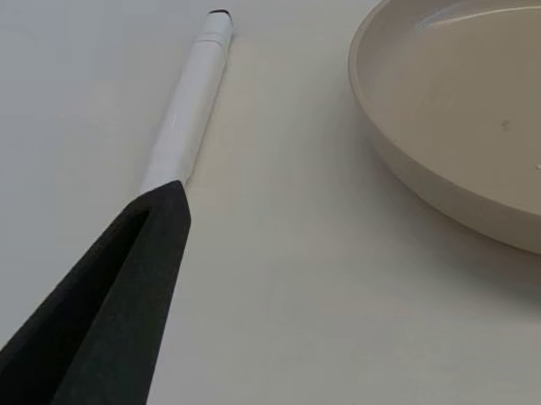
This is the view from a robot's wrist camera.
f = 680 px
Range to the point at (257,188) (inches)? 10.9 inches
how far behind the point at (402,217), depth-wise, is the marker seen at (188,104) (inches)? 2.5 inches
Is the gap between the camera and the point at (460,115) smaller than 7 inches? No
Guess how far the point at (191,196) is from the lens. I need it in inches. 11.0 inches
Along the viewing direction, how far away is the point at (484,300) (inches)? 8.5 inches
Is the point at (510,158) further back in the scene than the point at (110,392)? Yes
